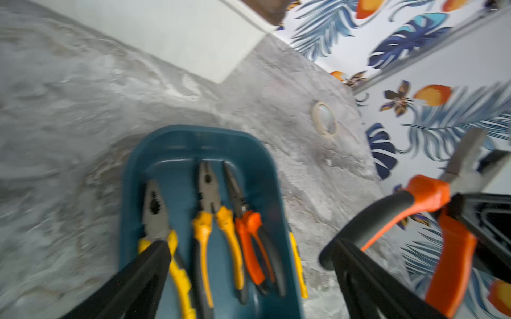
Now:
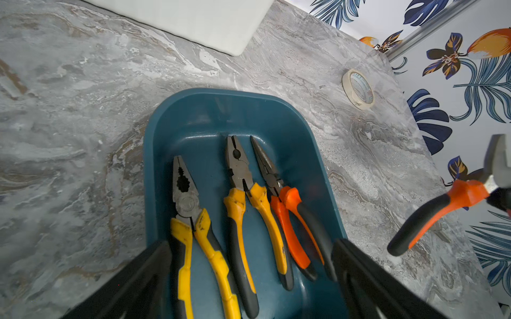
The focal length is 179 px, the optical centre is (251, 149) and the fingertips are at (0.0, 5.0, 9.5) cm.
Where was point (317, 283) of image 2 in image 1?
[267, 298]
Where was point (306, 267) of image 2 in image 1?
[260, 283]
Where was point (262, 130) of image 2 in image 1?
[233, 157]
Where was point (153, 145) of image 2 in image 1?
[133, 171]
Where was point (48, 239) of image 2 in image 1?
[14, 258]
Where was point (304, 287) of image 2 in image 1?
[257, 301]
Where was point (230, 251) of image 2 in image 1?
[192, 269]
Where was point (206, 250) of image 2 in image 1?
[171, 269]
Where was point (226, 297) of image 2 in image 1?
[185, 311]
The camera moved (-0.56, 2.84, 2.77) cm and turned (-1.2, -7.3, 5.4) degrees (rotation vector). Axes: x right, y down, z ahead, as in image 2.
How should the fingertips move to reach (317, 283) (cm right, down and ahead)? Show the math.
Same point in image 1: (267, 298)
Lens distortion: small
Corrected for the turn = (267, 298) rotated by (1.2, 7.3, -5.4) degrees = (304, 292)
Disparity in x = 304 - 317 = -13 px
Pixels from centre = 304 - 251 = 53 px
Depth = (focal length * move right - pixels from centre * move ahead) / disparity = (179 * (-0.56) - 53 * 2.77) / (-13) = (-100.24 - 146.81) / (-13) = -247.05 / (-13) = 19.0 cm
Right of the camera ≈ 7.0 cm
Down from the camera ≈ 13.4 cm
From the fingertips = (right, down, depth) - fingertips = (7.0, 13.4, 19.0) - (0.0, 5.0, 9.5) = (7.0, 8.4, 9.5) cm
Would closing now pinch that exact spot? no
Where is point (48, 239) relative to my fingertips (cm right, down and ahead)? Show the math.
Same point in image 1: (14, 258)
Lens distortion: small
Corrected for the turn = (14, 258) rotated by (1.2, 7.3, -5.4) degrees = (79, 256)
Disparity in x = 79 - 48 = 31 px
Pixels from centre = 79 - 251 = -172 px
Depth = (focal length * move right - pixels from centre * move ahead) / disparity = (179 * (-0.56) - (-172) * 2.77) / 31 = (-100.24 - (-476.44)) / 31 = 376.2 / 31 = 12.1 cm
Right of the camera ≈ -13.8 cm
Down from the camera ≈ 5.8 cm
From the fingertips = (right, down, depth) - fingertips = (-13.8, 5.8, 12.1) - (0.0, 5.0, 9.5) = (-13.8, 0.8, 2.6) cm
Would closing now pinch that exact spot? no
